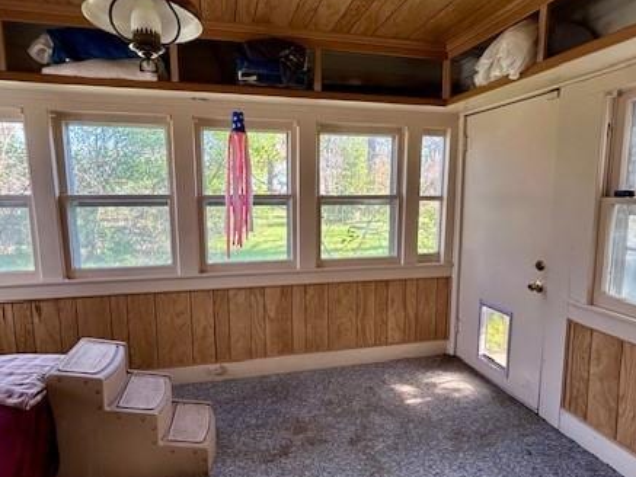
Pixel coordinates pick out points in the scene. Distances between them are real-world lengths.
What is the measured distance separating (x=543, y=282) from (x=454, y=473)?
123cm

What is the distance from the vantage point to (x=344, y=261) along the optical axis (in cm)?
316

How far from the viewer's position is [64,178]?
2.58 m

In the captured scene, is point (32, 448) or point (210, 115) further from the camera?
point (210, 115)

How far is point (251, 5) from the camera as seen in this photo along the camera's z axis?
89.9 inches

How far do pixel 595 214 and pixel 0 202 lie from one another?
11.6ft

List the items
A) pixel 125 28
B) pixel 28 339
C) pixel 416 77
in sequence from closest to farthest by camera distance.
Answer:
pixel 125 28, pixel 28 339, pixel 416 77

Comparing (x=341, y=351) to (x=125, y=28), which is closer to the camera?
(x=125, y=28)

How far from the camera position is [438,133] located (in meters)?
3.22

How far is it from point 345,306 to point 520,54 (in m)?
2.06

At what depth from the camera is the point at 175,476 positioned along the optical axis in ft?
6.12

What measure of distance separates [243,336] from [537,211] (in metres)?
2.21

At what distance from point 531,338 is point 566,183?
0.99m

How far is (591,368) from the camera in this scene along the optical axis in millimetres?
2118

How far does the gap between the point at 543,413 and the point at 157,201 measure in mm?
2867

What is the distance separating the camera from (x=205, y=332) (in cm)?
289

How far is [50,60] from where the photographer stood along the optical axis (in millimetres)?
2337

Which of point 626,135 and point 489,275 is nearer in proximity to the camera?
point 626,135

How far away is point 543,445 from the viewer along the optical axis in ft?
7.12

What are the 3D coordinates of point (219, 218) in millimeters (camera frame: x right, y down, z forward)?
(-734, -143, 2893)

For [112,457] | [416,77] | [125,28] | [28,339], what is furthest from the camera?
[416,77]

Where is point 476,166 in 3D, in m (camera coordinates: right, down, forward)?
(1.21, -0.55, 3.01)

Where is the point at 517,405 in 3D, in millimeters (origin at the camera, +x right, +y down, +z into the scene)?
(1315, 1102, 2584)
